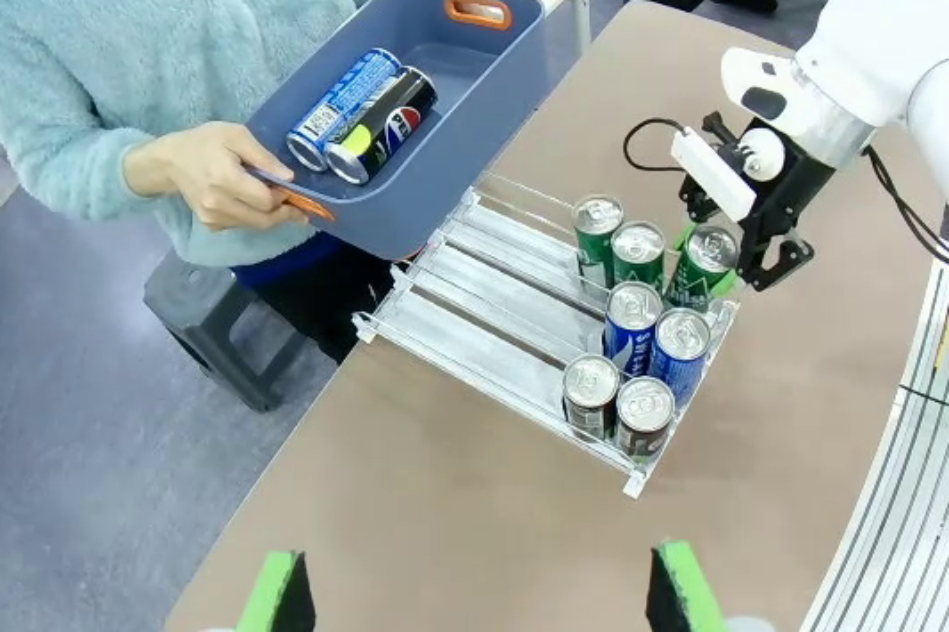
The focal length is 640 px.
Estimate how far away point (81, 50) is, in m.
0.487
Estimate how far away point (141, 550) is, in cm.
164.7
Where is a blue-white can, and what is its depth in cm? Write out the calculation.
Position in the image: (634, 301)
Opposite edges: (606, 323), (651, 333)
Size in pixels = sqrt((651 - 606)**2 + (333 - 323)**2) = 46 px
Real size ~ 4.3 cm
Distance from the camera = focal length * real size / size in pixels = 640 * 4.3 / 46 = 59.8 cm
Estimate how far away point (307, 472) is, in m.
0.708
